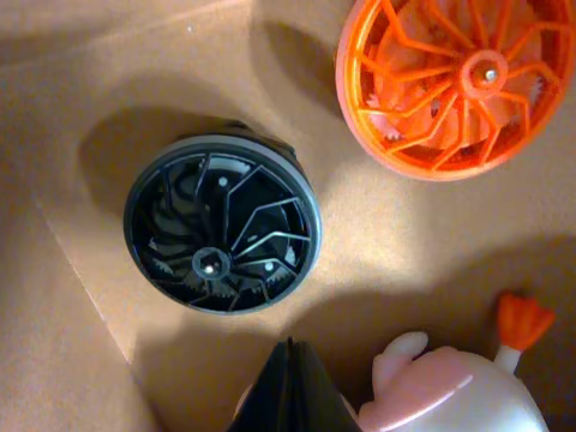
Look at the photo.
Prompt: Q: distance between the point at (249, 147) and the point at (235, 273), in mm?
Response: 34

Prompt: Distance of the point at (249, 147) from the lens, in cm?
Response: 9.6

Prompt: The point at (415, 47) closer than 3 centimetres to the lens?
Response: No.

